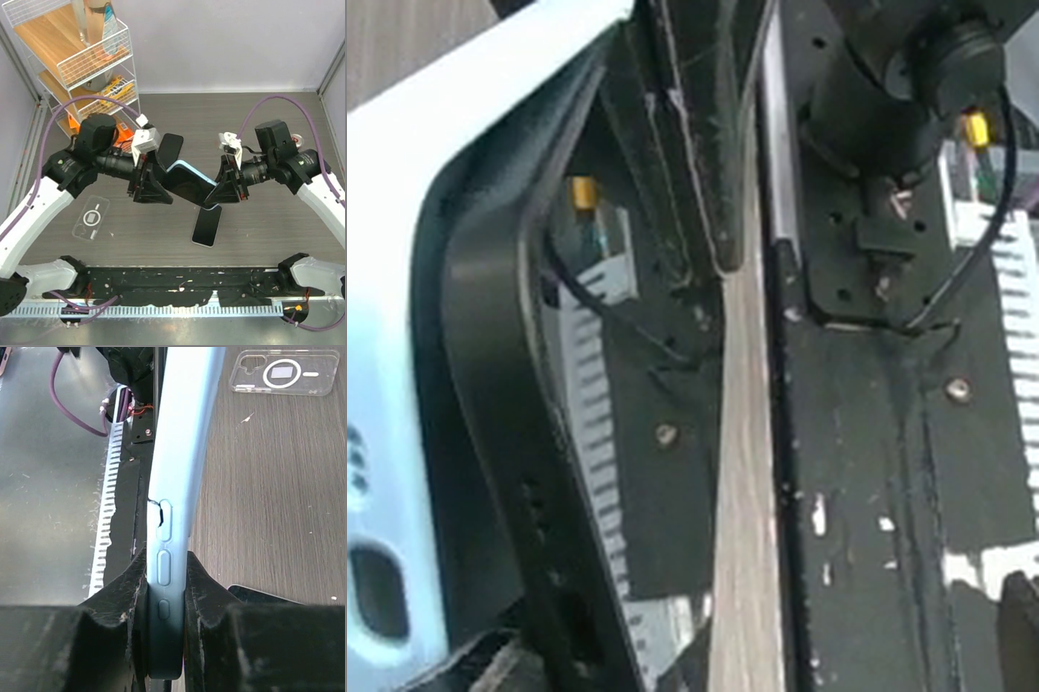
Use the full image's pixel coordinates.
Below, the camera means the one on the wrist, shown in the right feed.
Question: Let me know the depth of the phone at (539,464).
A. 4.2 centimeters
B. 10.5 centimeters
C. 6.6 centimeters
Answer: B. 10.5 centimeters

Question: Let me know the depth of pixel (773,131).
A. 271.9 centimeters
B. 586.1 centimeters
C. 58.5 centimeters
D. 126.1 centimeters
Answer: C. 58.5 centimeters

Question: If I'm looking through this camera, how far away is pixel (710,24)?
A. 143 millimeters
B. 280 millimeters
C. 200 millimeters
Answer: C. 200 millimeters

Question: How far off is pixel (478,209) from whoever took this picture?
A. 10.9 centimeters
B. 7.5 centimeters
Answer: A. 10.9 centimeters

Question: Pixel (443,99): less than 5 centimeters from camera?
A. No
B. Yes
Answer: A. No

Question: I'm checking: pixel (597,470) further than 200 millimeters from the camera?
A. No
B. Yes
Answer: A. No

